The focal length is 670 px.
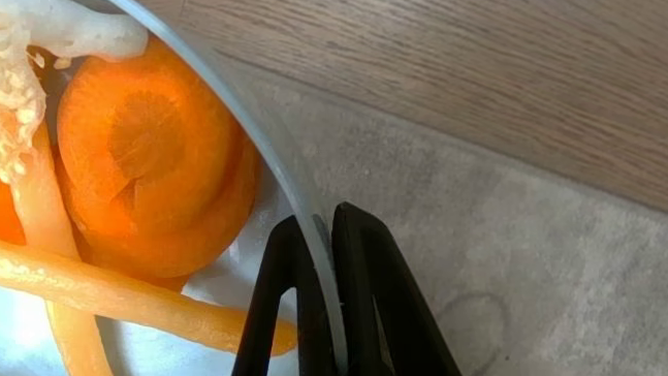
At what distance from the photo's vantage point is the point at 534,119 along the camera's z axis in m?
0.732

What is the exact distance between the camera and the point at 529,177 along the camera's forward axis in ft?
2.448

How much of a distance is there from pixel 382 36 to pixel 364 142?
0.110m

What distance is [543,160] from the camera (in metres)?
0.742

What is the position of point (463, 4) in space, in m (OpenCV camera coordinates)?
(0.128, -0.183, 0.705)

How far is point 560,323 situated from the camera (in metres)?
0.785

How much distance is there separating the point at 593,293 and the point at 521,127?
21.2cm

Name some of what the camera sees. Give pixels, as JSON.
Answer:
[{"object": "scraps", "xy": [127, 161]}]

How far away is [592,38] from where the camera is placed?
2.337 ft

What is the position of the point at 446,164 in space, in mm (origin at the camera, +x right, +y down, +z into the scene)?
(121, -23, 744)

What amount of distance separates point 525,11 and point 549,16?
25 millimetres

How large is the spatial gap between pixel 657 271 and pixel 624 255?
43 mm

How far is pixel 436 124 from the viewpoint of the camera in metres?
0.734

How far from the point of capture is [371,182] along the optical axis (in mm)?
747

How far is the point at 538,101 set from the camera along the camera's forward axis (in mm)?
728
